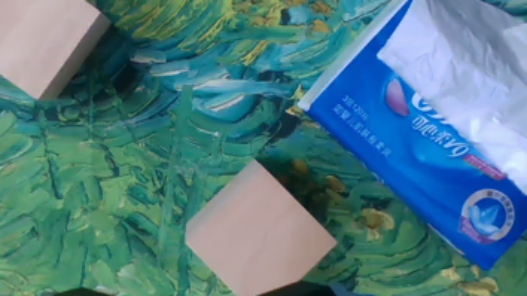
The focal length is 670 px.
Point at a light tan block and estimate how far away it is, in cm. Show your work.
Location: (256, 237)
Edges: (218, 276), (295, 199)
Apparent size = √((295 - 218)² + (276 - 199)²) = 109 px
Physical size ≈ 5.9 cm
Depth = focal length · physical size / apparent size = 670 · 5.9 / 109 = 36.3 cm
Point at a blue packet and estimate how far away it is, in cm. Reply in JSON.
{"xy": [375, 116], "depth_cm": 38.3}
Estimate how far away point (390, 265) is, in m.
0.43
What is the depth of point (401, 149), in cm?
38.3
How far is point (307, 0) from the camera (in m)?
0.43
